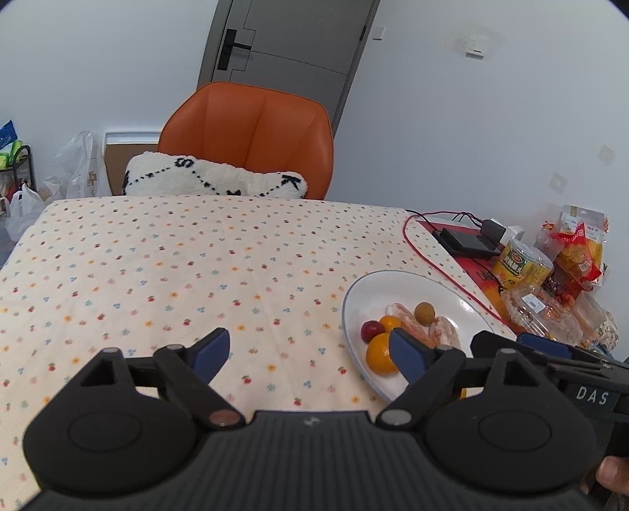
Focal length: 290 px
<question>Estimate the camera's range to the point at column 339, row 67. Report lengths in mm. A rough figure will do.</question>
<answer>1452 millimetres</answer>
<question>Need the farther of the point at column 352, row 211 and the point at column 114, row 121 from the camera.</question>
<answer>the point at column 114, row 121</answer>
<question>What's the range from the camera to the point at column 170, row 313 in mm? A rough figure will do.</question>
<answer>256 millimetres</answer>
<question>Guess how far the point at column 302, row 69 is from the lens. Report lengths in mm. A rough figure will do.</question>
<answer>1390 millimetres</answer>
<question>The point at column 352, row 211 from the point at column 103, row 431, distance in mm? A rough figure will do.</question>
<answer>540 millimetres</answer>
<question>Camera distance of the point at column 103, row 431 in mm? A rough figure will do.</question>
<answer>44 millimetres</answer>
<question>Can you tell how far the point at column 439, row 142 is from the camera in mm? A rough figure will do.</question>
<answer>1053 millimetres</answer>
